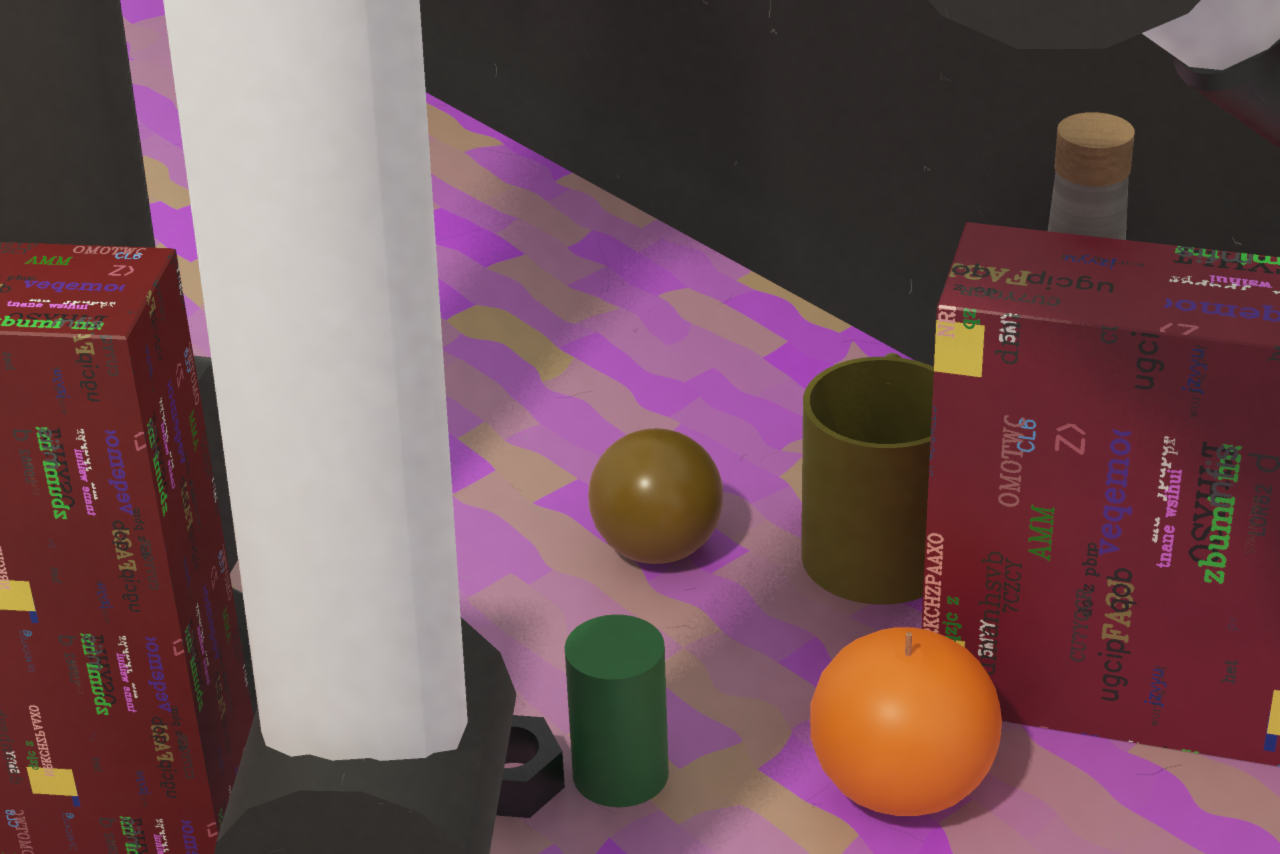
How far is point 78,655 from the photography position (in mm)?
798

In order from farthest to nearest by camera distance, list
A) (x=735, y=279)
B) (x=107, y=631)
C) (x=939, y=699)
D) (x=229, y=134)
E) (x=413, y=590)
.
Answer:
(x=735, y=279), (x=939, y=699), (x=107, y=631), (x=413, y=590), (x=229, y=134)

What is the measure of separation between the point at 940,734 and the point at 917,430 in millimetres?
210

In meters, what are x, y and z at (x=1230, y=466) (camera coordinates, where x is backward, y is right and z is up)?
(-0.892, 0.223, -0.015)

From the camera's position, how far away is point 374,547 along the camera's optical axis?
694 mm

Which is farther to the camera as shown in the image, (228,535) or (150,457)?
(228,535)

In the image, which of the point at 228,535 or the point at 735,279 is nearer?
the point at 228,535

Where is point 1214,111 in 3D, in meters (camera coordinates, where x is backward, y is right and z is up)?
(-1.076, 0.261, 0.143)

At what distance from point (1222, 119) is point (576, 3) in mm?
477

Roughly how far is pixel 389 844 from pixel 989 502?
0.31 m

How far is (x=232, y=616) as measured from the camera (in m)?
0.85

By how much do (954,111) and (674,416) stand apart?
0.698ft

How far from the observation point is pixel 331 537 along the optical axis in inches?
27.11

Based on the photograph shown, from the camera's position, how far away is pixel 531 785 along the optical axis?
37.33 inches

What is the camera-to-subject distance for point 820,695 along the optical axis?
93.5 cm

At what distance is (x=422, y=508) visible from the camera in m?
0.70

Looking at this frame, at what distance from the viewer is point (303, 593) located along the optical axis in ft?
2.30
